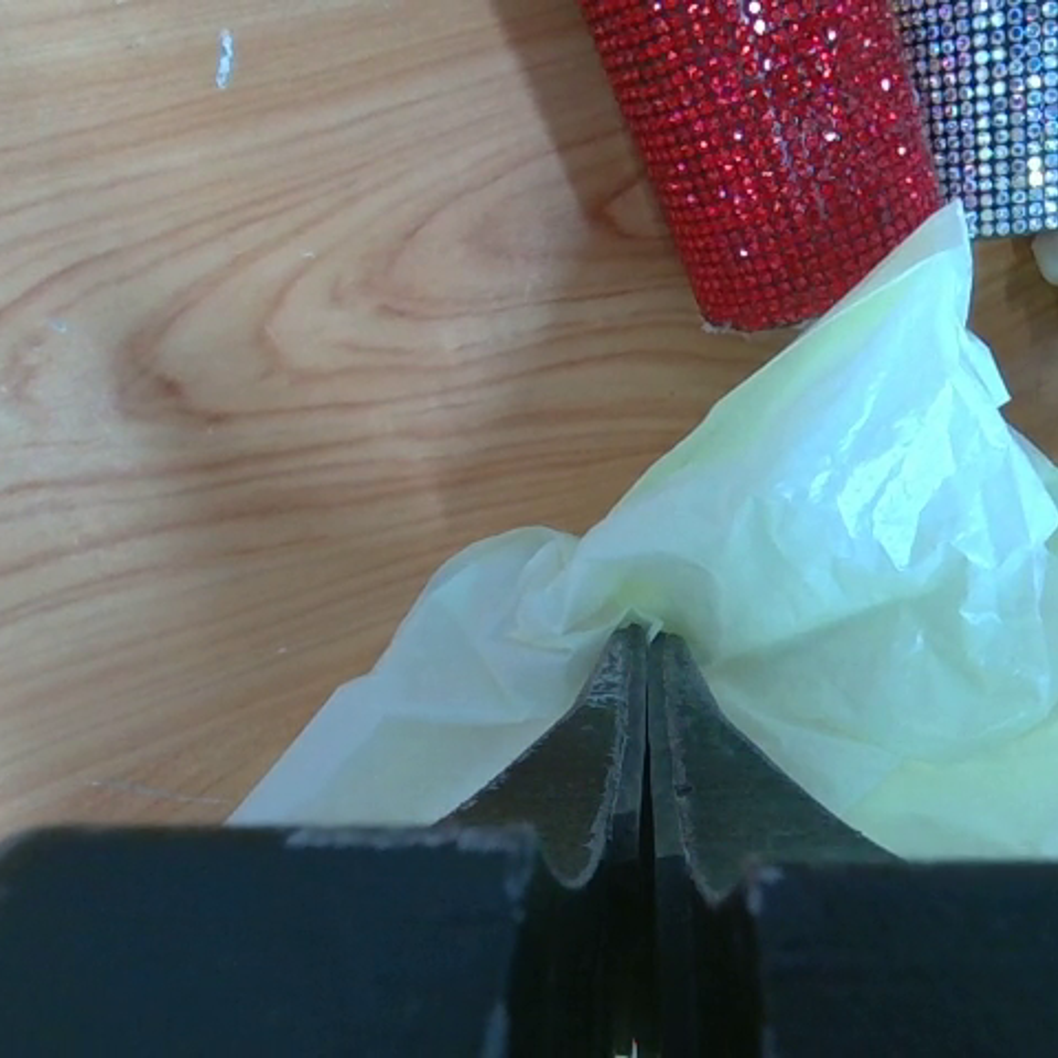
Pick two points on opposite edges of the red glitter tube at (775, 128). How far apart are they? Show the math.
Physical span ≈ 3.8 cm
Edge pixels: (649, 177), (908, 78)
Span in pixels = √((908 - 649)² + (177 - 78)²) = 277 px
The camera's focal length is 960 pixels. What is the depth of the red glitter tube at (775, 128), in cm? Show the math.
Depth = focal length · physical span / span in pixels = 960 · 3.8 / 277 = 13.2 cm
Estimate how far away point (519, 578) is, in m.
0.155
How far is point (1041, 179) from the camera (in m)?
0.142
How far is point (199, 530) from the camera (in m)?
0.143
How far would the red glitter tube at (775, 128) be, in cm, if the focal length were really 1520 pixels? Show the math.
Depth = focal length · physical span / span in pixels = 1520 · 3.8 / 277 = 20.9 cm
